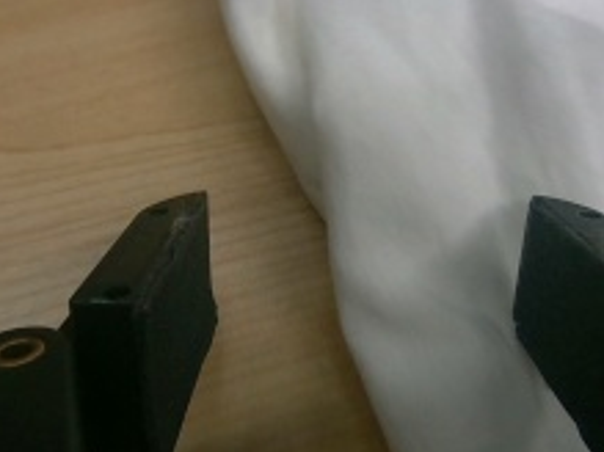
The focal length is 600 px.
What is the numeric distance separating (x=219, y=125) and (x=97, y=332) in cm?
8.7

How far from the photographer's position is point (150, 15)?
0.16 m

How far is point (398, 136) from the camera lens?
0.418 ft

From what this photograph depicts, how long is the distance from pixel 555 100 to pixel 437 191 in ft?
0.14

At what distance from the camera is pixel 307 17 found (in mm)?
144

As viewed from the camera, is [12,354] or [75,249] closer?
[12,354]

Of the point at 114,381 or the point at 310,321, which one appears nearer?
the point at 114,381

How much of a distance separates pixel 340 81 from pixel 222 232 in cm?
4.4

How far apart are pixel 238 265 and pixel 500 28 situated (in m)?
0.09

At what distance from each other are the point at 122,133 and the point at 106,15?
0.04m

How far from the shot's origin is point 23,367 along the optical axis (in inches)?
2.58

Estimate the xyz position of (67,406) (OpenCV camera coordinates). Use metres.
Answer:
(-0.024, 0.018, 0.061)

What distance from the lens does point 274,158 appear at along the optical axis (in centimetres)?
14.9

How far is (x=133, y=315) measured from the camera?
0.234ft

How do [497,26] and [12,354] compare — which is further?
[497,26]

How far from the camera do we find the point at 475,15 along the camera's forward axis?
0.511ft

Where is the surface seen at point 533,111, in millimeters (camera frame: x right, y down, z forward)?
(55, -27, 141)

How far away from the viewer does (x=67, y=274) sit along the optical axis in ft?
0.43

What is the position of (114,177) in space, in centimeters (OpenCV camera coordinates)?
(-4.4, -1.1, 14.1)

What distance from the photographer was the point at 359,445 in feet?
0.42
